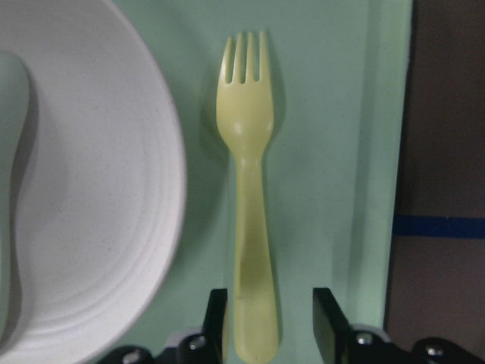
how far to the fork at pixel (245, 117) from gripper tips in each direction
Options: left by 1.2 centimetres, up by 8.7 centimetres, forward by 0.8 centimetres | left by 1.2 centimetres, down by 8.7 centimetres, forward by 0.8 centimetres
left by 1.2 centimetres, up by 8.7 centimetres, forward by 0.8 centimetres
Relative to where the hand is now, is the pale green spoon at pixel (14, 79) left or right?
Options: right | left
left
Please state the horizontal and vertical adjustment that aligns the gripper's axis with the plate at pixel (98, 199).
Options: left by 8.4 centimetres, up by 4.8 centimetres | left by 8.4 centimetres, down by 4.8 centimetres | right by 8.4 centimetres, up by 4.8 centimetres | right by 8.4 centimetres, down by 4.8 centimetres
left by 8.4 centimetres, up by 4.8 centimetres
